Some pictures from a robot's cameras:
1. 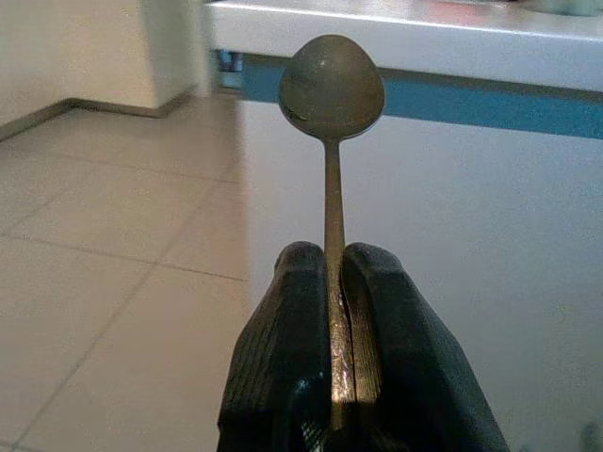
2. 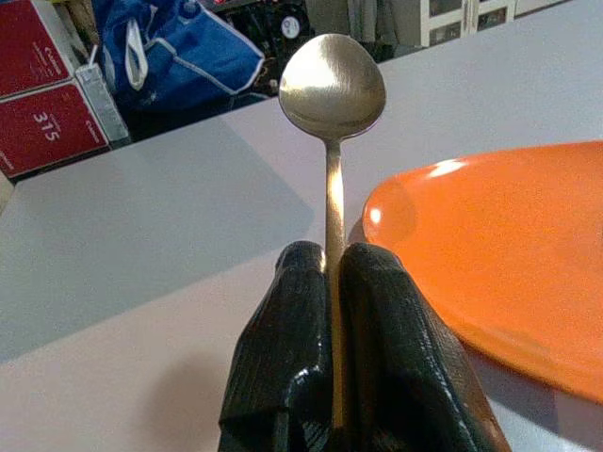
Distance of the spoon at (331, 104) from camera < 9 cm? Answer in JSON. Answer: {"result": false}
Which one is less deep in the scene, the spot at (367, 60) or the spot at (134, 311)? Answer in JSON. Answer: {"result": "spot at (367, 60)"}
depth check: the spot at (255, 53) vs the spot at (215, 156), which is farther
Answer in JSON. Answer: {"result": "spot at (255, 53)"}
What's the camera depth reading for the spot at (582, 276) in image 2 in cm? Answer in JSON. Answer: {"result_cm": 19.8}
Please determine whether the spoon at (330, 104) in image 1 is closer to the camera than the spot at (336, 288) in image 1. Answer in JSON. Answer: {"result": false}
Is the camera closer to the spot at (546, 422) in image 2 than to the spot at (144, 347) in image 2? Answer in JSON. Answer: {"result": true}
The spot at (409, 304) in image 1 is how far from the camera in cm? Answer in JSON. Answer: {"result_cm": 7.0}
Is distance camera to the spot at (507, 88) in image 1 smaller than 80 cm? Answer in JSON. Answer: {"result": true}
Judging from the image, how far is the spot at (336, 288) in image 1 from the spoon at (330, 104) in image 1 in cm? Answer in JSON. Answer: {"result_cm": 8.1}
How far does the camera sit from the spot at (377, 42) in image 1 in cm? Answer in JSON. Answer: {"result_cm": 30.7}
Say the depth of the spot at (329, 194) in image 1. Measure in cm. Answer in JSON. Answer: {"result_cm": 12.7}
